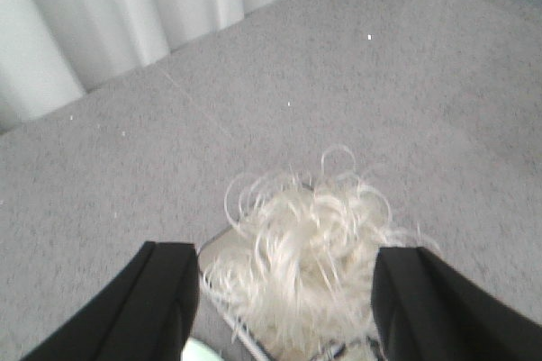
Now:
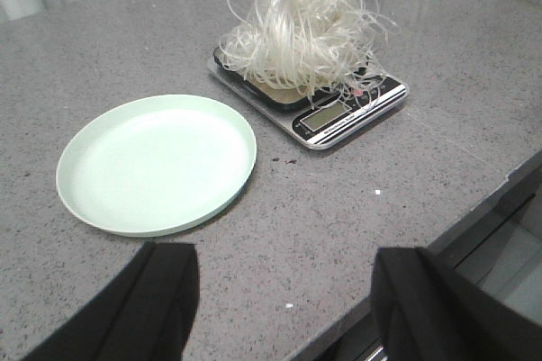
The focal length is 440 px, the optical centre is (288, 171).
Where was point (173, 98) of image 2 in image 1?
hidden
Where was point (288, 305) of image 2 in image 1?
out of view
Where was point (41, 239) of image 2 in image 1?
out of view
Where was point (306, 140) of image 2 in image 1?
out of view
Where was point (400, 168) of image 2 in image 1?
out of view
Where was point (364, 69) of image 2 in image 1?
hidden
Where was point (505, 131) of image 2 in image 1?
out of view
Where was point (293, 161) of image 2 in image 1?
out of view
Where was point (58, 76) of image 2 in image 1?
[4, 273]
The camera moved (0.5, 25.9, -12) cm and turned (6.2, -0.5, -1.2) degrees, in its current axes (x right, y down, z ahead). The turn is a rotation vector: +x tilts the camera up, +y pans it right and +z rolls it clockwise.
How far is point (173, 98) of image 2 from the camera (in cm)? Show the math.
Same point in image 1: hidden, so can't triangulate
Estimated depth: about 47.8 cm
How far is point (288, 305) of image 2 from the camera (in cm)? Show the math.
Same point in image 1: out of view, so can't triangulate
Estimated depth: about 33.1 cm
